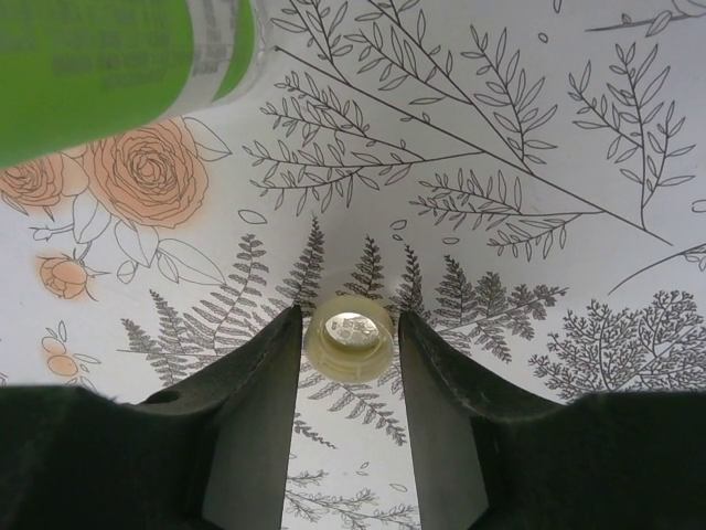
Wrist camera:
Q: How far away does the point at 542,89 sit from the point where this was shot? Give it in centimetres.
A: About 11.3 cm from the camera.
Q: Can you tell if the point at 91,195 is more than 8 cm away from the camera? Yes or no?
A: yes
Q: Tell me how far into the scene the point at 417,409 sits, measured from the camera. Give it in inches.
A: Estimated at 4.2 in.
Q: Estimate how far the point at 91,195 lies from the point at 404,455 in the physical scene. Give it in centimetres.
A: My estimate is 15.3 cm.
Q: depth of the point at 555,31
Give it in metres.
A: That's 0.107 m.
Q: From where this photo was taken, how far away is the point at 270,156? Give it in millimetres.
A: Maybe 128 mm.
